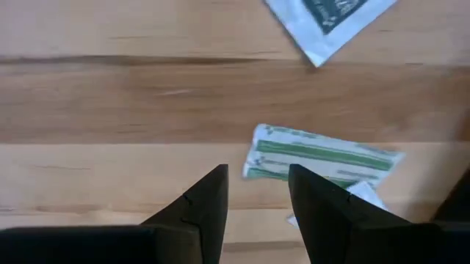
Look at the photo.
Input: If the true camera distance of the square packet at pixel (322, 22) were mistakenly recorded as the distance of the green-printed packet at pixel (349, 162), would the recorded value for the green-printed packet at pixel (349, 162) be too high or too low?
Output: Too low.
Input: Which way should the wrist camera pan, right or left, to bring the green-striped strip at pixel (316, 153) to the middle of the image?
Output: Right.
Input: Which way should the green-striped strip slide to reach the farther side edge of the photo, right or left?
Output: Left.
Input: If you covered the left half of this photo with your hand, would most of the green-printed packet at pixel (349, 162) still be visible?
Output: Yes.
